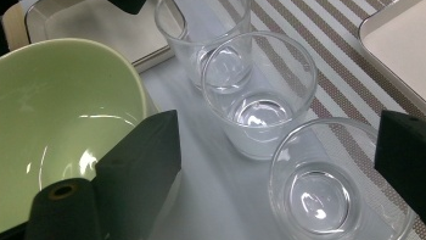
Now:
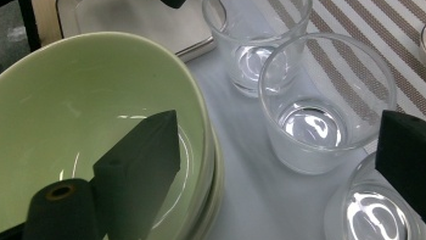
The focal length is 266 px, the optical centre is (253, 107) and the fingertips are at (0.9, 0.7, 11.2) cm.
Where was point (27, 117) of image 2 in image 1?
out of view
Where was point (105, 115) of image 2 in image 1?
[67, 115]
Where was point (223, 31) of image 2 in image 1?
[183, 36]
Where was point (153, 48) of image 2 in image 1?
[103, 49]
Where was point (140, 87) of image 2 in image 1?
[98, 86]
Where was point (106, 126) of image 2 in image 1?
[69, 125]
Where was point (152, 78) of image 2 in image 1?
[108, 78]
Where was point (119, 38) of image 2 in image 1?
[74, 43]
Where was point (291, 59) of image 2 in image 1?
[243, 58]
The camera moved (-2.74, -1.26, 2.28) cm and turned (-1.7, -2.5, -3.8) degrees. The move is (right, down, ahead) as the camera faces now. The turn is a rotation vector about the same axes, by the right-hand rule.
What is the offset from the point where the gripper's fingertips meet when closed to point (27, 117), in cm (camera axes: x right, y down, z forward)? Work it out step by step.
Match in image 1: out of view, so can't triangulate
Depth ≈ 14.6 cm
Right of the camera ≈ -12.6 cm
Down from the camera ≈ 0.6 cm
Offset = (right, down, depth) − fingertips = (-12.6, 0.6, 14.6) − (0.9, 0.7, 11.2) = (-13.5, -0.1, 3.4) cm
If I closed now, would that point be between the fingertips? no
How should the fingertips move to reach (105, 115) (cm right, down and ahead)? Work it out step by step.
Match in image 1: (67, 115)
Lens distortion: small
Corrected for the turn = (67, 115) rotated by (1.7, 2.5, 3.8) degrees = (84, 95)
Parallax in x = 84 − 105 = -21 px
Pixels from centre = 84 − 253 = -169 px
Depth = (focal length × move right − pixels from centre × move ahead) / parallax = (266 × (-2.74) − (-169) × 2.28) / (-21) = (-728.84 − (-385.32)) / (-21) = -343.52 / (-21) = 16.4 cm
Right of the camera ≈ -9.3 cm
Down from the camera ≈ 0.5 cm
Offset = (right, down, depth) − fingertips = (-9.3, 0.5, 16.4) − (0.9, 0.7, 11.2) = (-10.2, -0.2, 5.2) cm
If I closed now, would that point be between the fingertips? no
